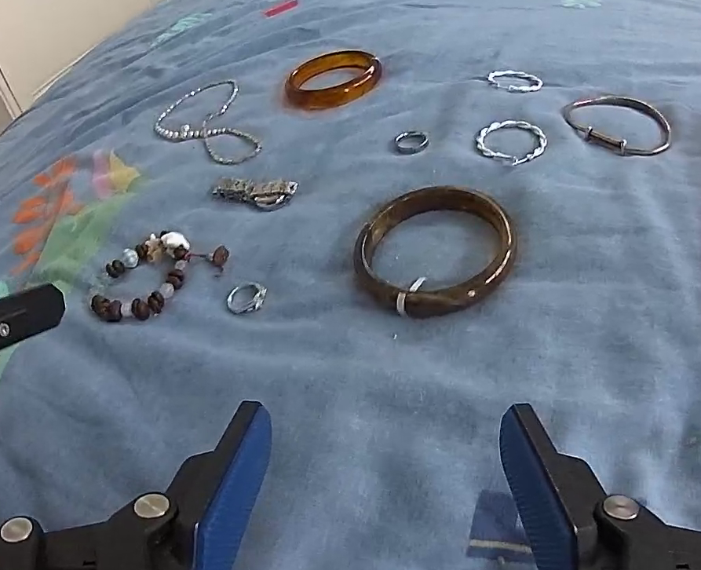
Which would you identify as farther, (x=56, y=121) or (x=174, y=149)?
(x=56, y=121)

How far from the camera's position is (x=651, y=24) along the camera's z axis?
1.178ft

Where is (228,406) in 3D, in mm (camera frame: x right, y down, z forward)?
(-51, 50, 192)

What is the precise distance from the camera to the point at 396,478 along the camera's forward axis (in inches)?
6.25

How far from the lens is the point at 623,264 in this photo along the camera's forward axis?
18.6 cm

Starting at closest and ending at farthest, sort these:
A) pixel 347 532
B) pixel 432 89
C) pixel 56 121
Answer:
pixel 347 532 < pixel 432 89 < pixel 56 121

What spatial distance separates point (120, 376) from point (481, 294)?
17.3 cm

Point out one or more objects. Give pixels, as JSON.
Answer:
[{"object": "thin silver bangle", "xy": [616, 125]}, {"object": "dark brown bangle", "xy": [436, 252]}]

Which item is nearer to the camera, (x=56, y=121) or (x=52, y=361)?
(x=52, y=361)

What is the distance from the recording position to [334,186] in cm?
27.1

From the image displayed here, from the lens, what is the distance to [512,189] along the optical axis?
0.756 feet

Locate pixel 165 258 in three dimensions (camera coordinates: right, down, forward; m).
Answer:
(-0.108, -0.015, 0.269)

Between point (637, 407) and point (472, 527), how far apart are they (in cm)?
7.4

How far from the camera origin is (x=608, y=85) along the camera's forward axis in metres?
0.285

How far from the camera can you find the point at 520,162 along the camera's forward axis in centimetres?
24.3

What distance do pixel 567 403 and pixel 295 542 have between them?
0.357 feet

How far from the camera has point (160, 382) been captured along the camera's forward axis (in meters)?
0.208

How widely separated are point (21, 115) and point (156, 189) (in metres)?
0.565
